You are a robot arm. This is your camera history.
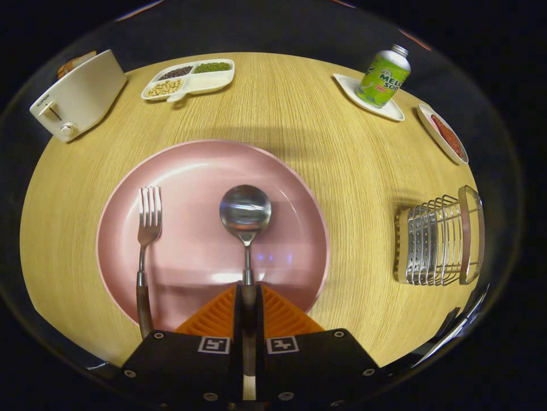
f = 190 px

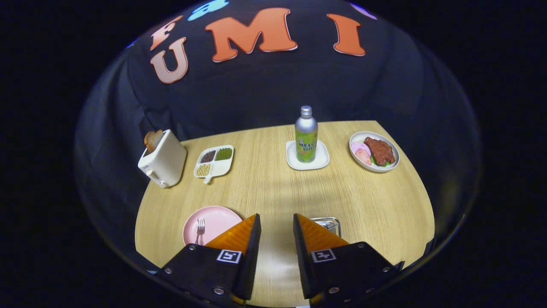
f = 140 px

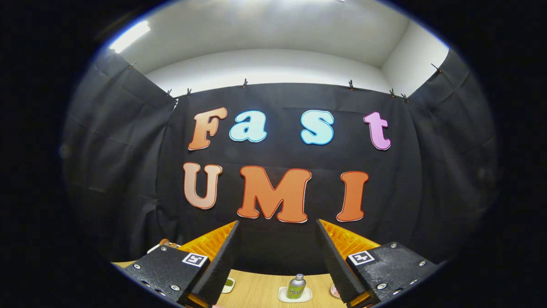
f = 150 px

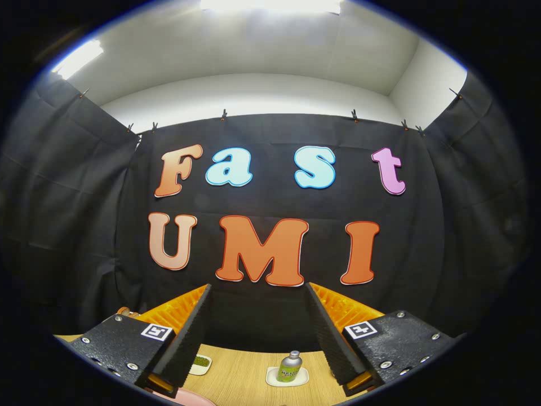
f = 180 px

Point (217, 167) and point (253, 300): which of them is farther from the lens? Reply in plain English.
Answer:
Point (217, 167), it's more distant.
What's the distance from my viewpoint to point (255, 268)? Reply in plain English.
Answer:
Estimated at 68.1 centimetres.
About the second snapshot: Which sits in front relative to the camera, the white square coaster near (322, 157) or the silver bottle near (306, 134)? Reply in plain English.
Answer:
The silver bottle is closest.
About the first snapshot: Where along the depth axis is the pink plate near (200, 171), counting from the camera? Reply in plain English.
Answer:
Around 17.2 centimetres.
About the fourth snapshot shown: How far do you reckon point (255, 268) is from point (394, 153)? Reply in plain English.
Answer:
Estimated: 94.3 centimetres.
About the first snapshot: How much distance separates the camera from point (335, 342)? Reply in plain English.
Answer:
5.7 centimetres from the camera.
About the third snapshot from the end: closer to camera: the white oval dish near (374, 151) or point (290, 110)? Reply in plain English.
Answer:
The white oval dish near (374, 151).
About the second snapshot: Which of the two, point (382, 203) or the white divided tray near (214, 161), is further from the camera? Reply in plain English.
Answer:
The white divided tray near (214, 161) is further away.
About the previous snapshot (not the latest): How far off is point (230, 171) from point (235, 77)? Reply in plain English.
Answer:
My estimate is 91.7 centimetres.
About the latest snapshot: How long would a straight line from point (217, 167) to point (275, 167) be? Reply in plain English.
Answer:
It's about 28.5 centimetres.
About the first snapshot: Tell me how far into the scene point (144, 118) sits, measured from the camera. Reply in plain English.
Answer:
About 19.7 centimetres from the camera.
